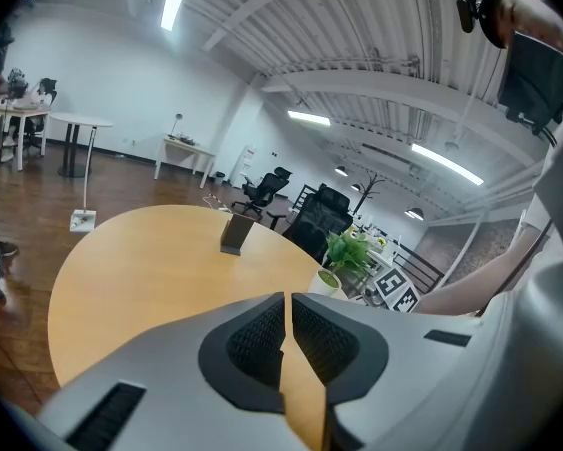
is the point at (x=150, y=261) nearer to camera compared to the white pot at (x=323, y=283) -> yep
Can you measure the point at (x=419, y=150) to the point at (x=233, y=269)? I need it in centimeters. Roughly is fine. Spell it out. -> two hundred eighty-five centimetres
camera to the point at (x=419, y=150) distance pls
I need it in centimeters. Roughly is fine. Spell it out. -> one hundred sixty-four centimetres
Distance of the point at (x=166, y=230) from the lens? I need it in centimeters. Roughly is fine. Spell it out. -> forty-nine centimetres
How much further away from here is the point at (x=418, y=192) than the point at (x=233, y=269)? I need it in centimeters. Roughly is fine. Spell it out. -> three hundred ten centimetres
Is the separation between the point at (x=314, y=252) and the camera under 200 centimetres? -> yep
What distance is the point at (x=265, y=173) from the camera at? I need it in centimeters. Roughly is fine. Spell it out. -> four hundred ninety-nine centimetres
